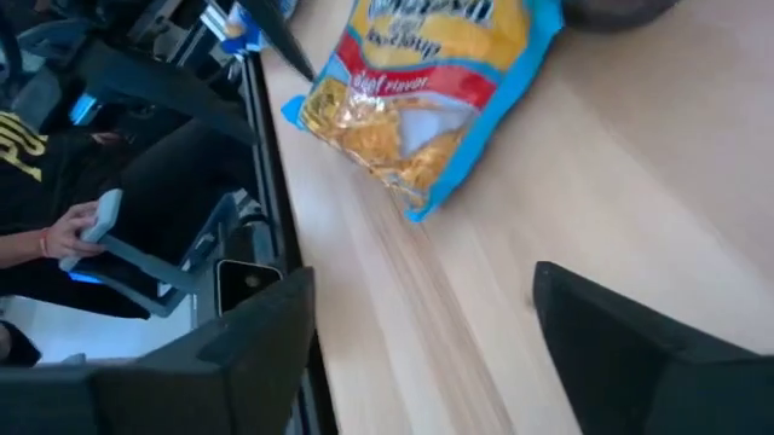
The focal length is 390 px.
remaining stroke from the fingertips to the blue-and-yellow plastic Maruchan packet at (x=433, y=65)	103 mm
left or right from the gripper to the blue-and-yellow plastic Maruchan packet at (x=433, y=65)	right
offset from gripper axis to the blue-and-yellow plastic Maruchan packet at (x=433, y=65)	11 mm to the right, 58 mm up
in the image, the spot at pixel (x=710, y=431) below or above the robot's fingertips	below
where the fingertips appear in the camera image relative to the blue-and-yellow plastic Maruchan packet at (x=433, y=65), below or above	below
